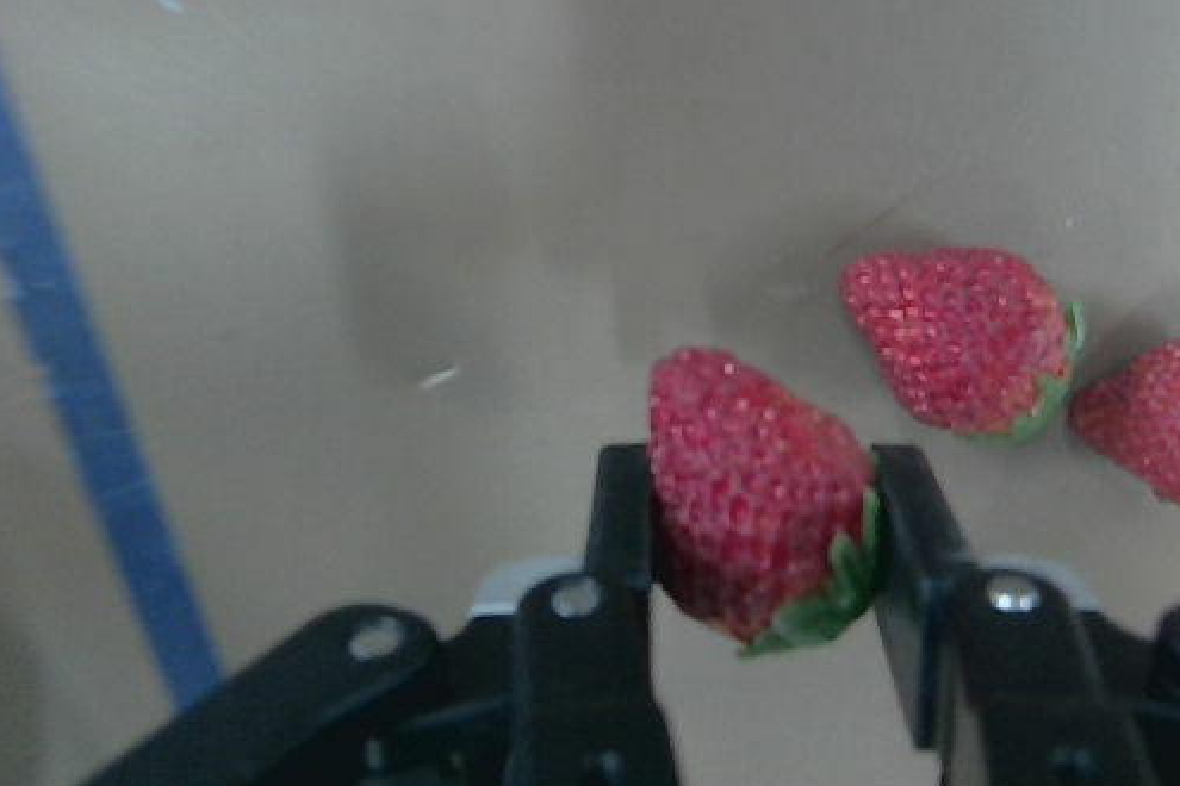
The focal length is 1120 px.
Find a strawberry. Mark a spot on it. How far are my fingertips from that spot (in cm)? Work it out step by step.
Where the fingertips would meet: pixel (764, 512), depth ≈ 15.9 cm
Strawberry: pixel (764, 477), depth ≈ 13.5 cm
Ahead = object depth − fingertip depth = 13.5 − 15.9 = -2.4 cm
Right of the fingertips ≈ -0.2 cm
Down from the fingertips ≈ -1.0 cm
Total distance = √(ahead² + right² + down²) = √((-2.4)² + (-0.2)² + (-1.0)²) = 2.6 cm
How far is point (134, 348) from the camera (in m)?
0.162
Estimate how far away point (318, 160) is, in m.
0.159
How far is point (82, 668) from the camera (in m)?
0.177
